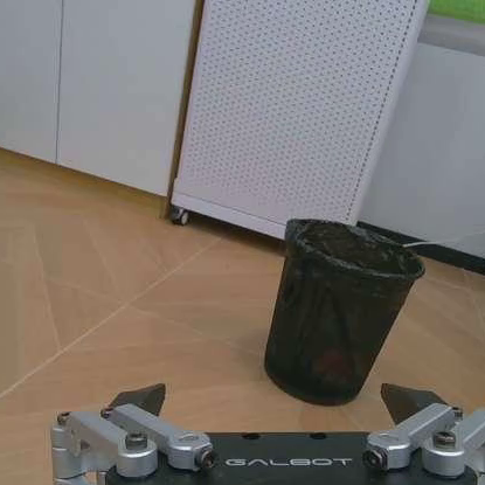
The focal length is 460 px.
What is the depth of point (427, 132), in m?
1.602
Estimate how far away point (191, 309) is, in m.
0.992
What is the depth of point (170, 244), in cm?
129.9
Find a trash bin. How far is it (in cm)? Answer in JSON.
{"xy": [348, 277], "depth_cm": 66.8}
